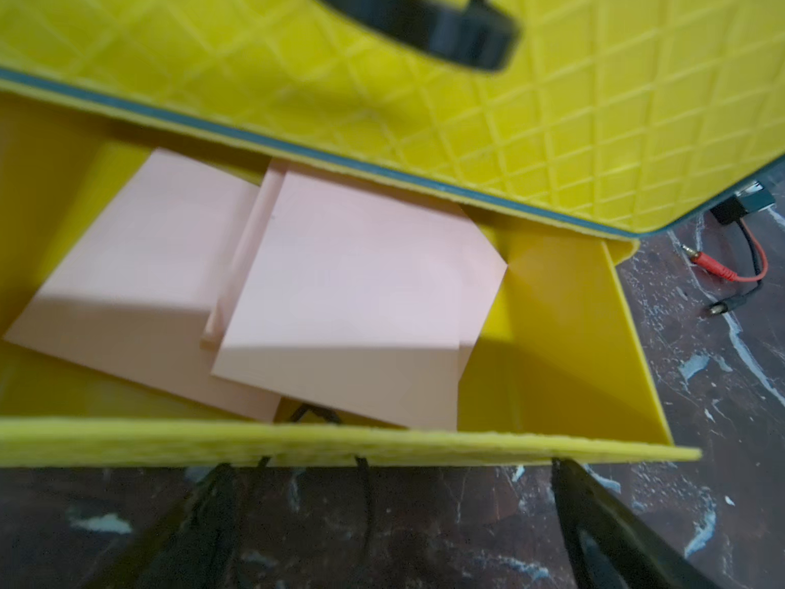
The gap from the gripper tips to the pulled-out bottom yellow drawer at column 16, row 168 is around 5.2 inches.
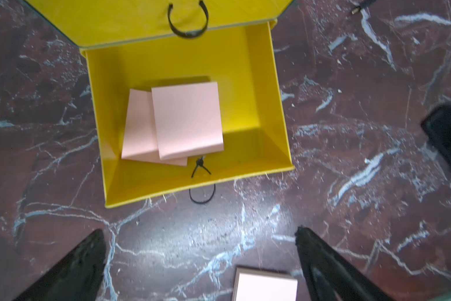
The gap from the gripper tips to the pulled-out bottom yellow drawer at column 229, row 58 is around 8.4 inches.
